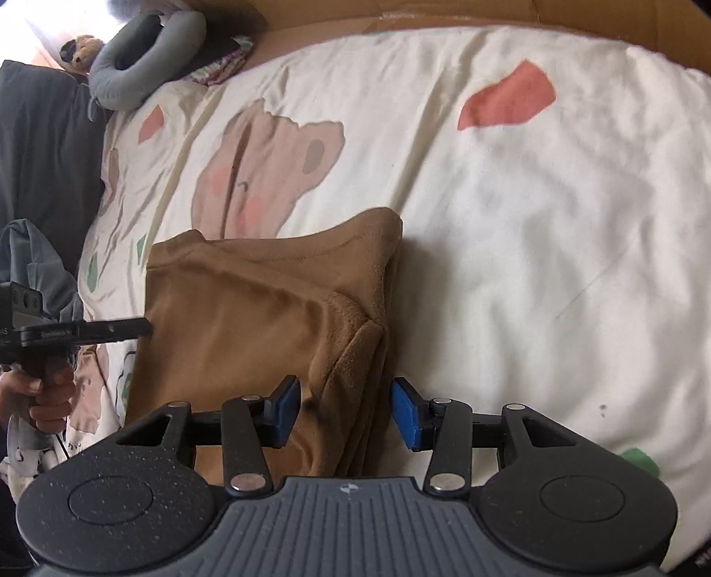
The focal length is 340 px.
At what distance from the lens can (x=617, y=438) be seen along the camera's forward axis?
10.9cm

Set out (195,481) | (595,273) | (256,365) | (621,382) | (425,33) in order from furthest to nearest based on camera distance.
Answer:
(425,33)
(256,365)
(595,273)
(621,382)
(195,481)

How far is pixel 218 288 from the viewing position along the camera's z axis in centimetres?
20.4

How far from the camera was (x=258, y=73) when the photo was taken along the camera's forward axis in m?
0.381

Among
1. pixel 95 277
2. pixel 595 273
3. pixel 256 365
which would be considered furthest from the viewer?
pixel 95 277

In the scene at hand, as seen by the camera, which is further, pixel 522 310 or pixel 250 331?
pixel 250 331

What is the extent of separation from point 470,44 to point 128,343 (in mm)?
482

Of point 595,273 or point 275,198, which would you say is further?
point 275,198

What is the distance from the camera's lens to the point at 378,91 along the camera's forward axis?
25.4 centimetres

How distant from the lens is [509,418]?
0.263 ft

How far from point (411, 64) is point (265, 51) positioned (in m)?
0.362

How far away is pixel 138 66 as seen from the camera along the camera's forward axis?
16.94 inches

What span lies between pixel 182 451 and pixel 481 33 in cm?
33.4

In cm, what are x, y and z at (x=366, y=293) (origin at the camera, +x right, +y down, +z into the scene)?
(0.4, 0.2, 14.2)

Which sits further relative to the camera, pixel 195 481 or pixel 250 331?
pixel 250 331

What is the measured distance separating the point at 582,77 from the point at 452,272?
174mm

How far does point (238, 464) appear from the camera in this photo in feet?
0.196

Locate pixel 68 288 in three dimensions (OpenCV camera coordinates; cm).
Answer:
(-56.8, -0.8, 49.7)

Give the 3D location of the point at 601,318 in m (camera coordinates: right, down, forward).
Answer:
(0.117, 0.013, 0.130)

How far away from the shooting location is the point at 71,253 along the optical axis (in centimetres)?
60.1

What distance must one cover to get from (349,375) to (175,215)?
1.127ft

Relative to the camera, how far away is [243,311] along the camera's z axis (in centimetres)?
18.8

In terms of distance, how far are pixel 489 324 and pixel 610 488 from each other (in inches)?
4.73
